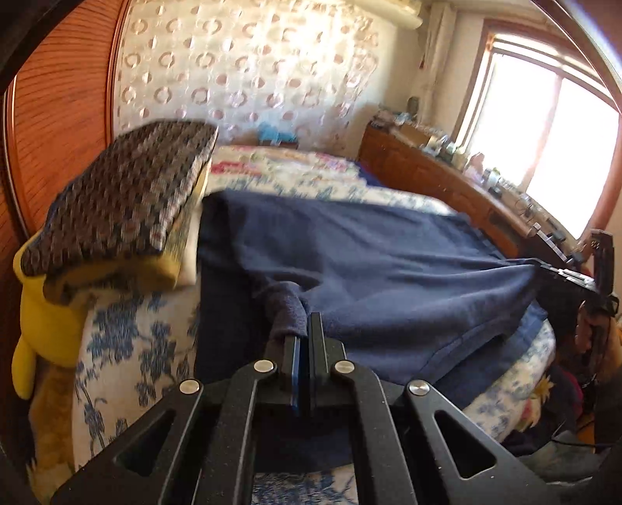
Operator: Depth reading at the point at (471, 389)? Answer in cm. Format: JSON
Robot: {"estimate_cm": 14.8}
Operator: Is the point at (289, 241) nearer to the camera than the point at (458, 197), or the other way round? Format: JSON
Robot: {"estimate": "point at (289, 241)"}
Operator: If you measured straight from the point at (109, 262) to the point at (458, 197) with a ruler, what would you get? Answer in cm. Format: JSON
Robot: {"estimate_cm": 165.7}
